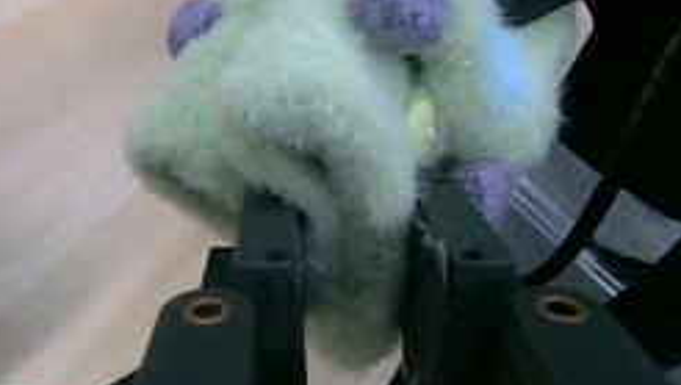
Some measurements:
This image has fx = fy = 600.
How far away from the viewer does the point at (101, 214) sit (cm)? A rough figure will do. around 19 cm
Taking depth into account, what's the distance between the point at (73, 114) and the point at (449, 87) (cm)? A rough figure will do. around 16 cm
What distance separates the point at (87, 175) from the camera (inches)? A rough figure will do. around 8 in
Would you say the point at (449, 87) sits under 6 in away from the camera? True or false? true
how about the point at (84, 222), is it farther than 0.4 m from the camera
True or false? false
